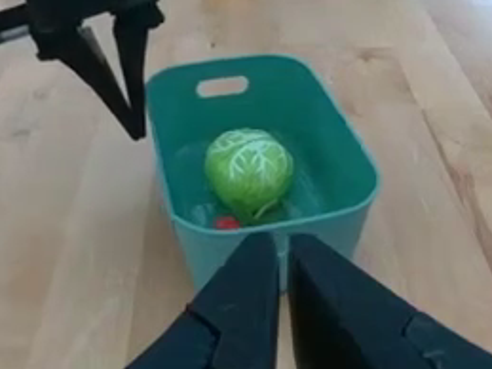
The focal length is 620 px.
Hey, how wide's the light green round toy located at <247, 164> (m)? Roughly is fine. 0.04 meters
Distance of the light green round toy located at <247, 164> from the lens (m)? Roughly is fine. 0.32 meters
